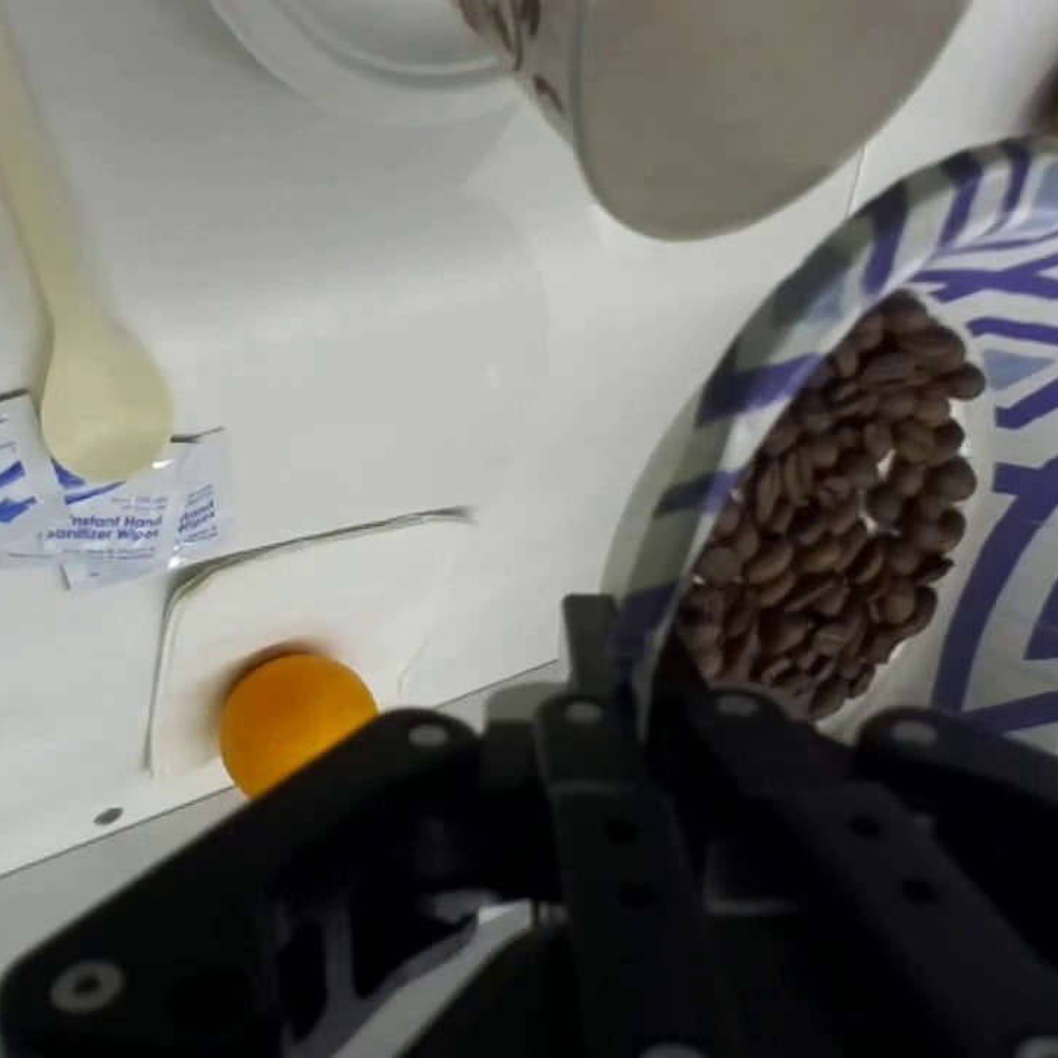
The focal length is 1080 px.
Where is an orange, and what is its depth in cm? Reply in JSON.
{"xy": [300, 700], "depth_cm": 40.9}
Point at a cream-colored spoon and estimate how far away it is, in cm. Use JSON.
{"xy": [105, 387], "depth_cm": 28.6}
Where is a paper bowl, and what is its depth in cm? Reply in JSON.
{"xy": [1019, 237], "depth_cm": 14.4}
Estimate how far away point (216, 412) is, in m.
0.32
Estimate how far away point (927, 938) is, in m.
0.08
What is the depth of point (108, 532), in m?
0.33
